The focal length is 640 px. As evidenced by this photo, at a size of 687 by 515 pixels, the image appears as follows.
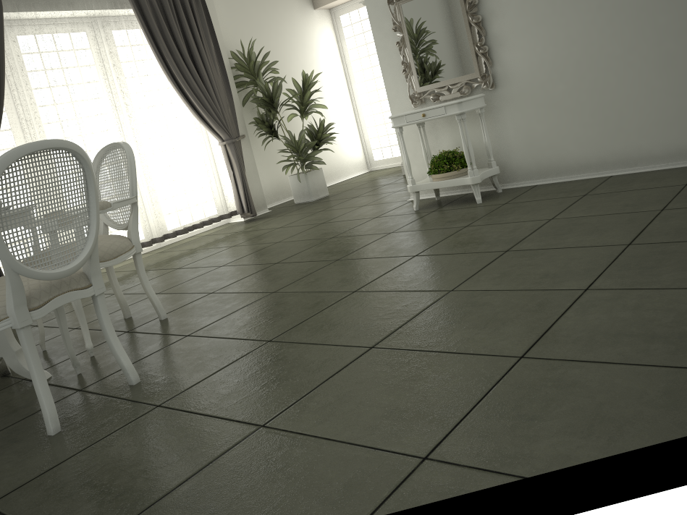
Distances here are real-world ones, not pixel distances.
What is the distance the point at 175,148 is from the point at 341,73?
350 centimetres

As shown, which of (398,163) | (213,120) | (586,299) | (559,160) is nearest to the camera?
(586,299)

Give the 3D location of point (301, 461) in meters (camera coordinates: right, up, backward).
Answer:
(-0.11, -0.55, -1.80)

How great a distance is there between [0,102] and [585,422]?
17.4 feet

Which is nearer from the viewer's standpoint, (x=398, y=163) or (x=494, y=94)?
(x=494, y=94)

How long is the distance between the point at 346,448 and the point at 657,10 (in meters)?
3.80

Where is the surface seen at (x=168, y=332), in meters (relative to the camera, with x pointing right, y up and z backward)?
(-0.93, -0.39, -3.45)

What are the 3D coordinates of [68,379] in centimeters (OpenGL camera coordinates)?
(-129, -57, -307)

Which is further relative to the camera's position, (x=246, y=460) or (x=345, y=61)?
(x=345, y=61)

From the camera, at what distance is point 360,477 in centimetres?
165

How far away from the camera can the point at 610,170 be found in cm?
467

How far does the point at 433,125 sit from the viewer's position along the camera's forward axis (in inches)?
216

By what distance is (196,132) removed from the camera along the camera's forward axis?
22.6ft

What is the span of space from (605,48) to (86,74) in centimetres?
461

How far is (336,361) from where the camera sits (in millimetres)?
2449

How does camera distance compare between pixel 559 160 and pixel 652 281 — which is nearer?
pixel 652 281

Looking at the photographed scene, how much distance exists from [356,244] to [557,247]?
165 cm

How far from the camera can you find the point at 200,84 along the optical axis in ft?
22.0

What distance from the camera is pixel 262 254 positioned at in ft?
16.5

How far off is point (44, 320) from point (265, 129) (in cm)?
373

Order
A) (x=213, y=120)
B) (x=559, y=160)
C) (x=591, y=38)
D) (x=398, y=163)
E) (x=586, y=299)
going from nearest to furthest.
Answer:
(x=586, y=299) → (x=591, y=38) → (x=559, y=160) → (x=213, y=120) → (x=398, y=163)

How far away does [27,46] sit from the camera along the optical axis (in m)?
5.59

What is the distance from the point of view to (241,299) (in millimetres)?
3749
